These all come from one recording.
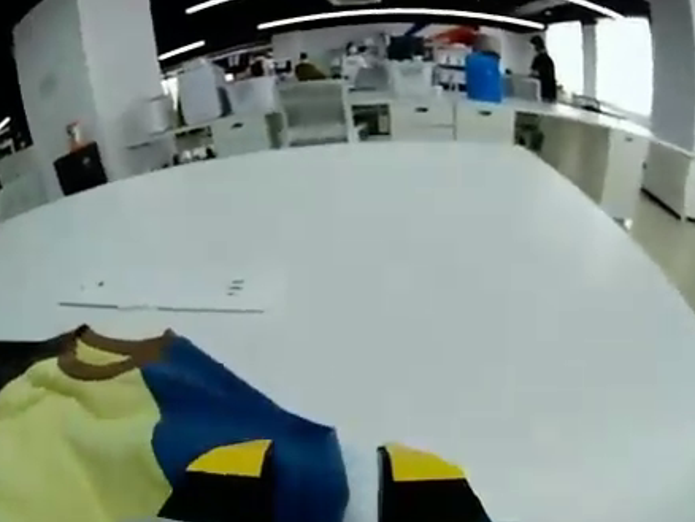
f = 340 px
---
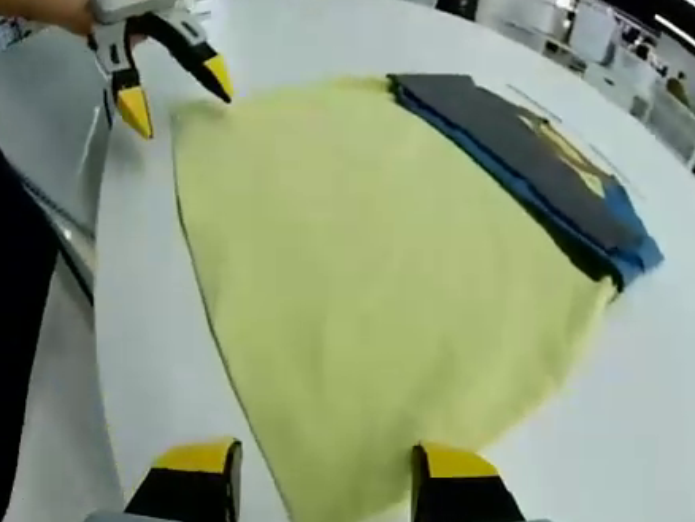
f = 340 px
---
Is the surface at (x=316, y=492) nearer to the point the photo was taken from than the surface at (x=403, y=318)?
yep
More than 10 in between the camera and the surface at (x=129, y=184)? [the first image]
yep
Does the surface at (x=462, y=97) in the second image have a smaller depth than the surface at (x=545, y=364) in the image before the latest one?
nope
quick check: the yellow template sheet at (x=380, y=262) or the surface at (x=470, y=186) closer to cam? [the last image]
the yellow template sheet at (x=380, y=262)
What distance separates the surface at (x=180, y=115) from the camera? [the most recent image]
around 11.3 in
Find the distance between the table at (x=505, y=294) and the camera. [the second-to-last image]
around 10.2 in
